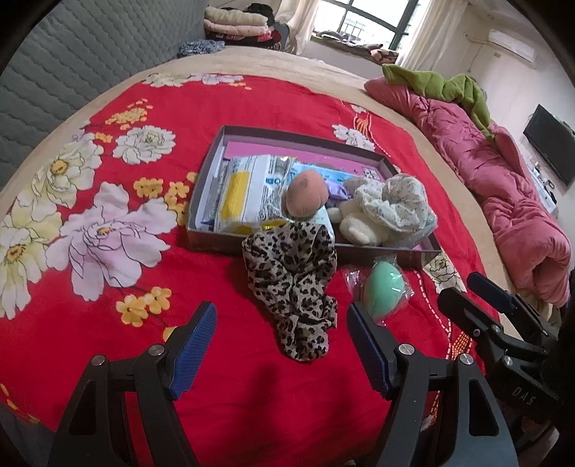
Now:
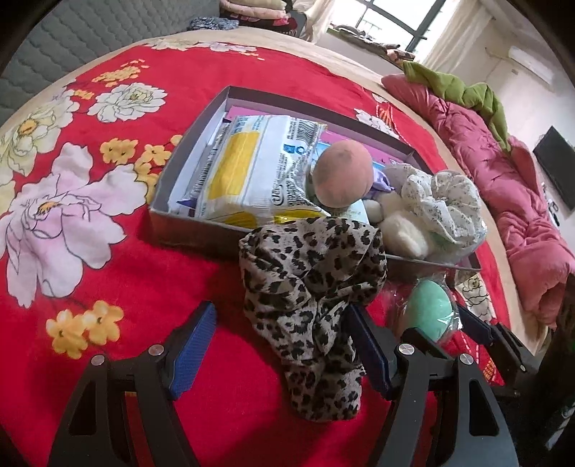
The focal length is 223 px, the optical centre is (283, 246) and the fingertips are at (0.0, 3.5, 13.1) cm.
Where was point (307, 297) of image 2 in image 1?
[284, 272]
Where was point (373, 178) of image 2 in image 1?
[329, 193]
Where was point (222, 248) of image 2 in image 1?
[233, 248]
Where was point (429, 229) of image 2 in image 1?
[376, 223]
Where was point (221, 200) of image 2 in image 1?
[229, 220]
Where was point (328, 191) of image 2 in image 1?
[294, 208]
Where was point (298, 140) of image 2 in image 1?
[276, 174]
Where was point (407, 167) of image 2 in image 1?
[360, 179]
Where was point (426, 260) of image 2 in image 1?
[379, 246]
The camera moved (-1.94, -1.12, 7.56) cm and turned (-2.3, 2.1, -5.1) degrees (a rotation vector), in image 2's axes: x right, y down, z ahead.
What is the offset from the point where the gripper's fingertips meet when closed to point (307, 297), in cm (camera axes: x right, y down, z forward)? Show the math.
Same point in image 1: (284, 272)
Lens distortion: small
Corrected for the turn = (284, 272) rotated by (2.3, -2.1, 5.1) degrees = (274, 263)
Shift in y = 263 - 297 = -34 px
Pixels from centre = 263 - 246 = 17 px
Depth = (focal length · move down - pixels from centre · move ahead) / shift = (223 · (-1.12) - 17 · 7.56) / (-34) = (-249.76 - 128.52) / (-34) = -378.28 / (-34) = 11.1 cm
Right of the camera = (x - centre x) · depth / focal length = (307 - 283) · 11.1 / 223 = 1.2 cm
Down from the camera = (y - centre y) · depth / focal length = (297 - 246) · 11.1 / 223 = 2.5 cm
Offset = (right, down, depth) - fingertips = (1.2, 2.5, 11.1) - (0.0, 3.5, 13.1) = (1.2, -1.0, -2.0) cm
Between the fingers? maybe
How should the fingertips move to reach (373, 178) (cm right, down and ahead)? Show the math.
Same point in image 1: (329, 193)
Lens distortion: too large to triangulate
Estimated depth ≈ 13.1 cm
Right of the camera ≈ 5.8 cm
Down from the camera ≈ -4.4 cm
Offset = (right, down, depth) - fingertips = (5.8, -4.4, 13.1) - (0.0, 3.5, 13.1) = (5.8, -7.9, 0.0) cm
Between the fingers? no
